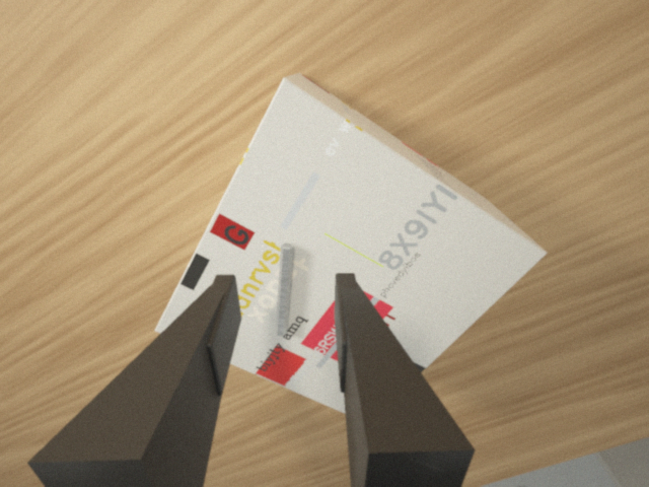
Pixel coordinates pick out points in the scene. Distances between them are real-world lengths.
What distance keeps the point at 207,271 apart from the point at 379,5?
18.4 cm

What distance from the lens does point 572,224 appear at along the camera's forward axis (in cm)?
26.8

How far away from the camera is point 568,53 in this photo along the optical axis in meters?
0.216

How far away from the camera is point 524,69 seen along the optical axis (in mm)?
220

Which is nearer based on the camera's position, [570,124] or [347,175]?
[347,175]

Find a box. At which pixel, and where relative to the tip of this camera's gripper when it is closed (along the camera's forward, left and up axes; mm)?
(348, 227), offset (52, -26, 27)

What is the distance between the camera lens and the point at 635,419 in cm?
36.8

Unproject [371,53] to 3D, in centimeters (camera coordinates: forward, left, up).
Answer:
(21.8, -2.9, 11.8)

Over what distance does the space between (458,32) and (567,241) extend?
17.8 centimetres

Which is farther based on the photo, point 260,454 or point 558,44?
point 260,454

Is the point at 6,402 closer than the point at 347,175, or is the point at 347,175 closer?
the point at 347,175

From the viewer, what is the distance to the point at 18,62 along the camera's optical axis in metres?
0.224

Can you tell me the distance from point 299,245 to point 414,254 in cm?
6.1

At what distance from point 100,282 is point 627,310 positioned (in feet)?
1.495

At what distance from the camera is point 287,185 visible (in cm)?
16.9

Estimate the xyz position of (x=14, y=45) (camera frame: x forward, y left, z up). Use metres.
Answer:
(0.219, 0.194, 0.124)

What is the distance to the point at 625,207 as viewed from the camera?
0.261 metres

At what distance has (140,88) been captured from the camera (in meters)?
0.230
